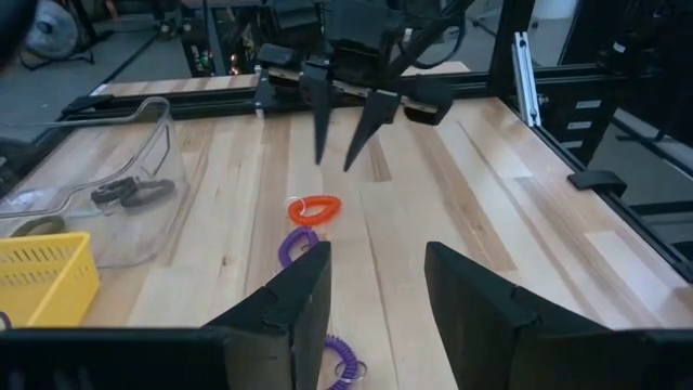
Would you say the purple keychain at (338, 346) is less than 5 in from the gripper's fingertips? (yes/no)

no

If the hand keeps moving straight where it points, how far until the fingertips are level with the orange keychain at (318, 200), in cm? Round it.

29 cm

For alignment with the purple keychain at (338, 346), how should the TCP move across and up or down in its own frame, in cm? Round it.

2 cm to the left and 15 cm down

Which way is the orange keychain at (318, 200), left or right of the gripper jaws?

left

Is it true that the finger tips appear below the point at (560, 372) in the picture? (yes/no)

no

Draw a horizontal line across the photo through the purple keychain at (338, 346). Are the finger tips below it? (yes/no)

no

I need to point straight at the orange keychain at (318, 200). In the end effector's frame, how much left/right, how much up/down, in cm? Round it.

5 cm to the left and 9 cm down

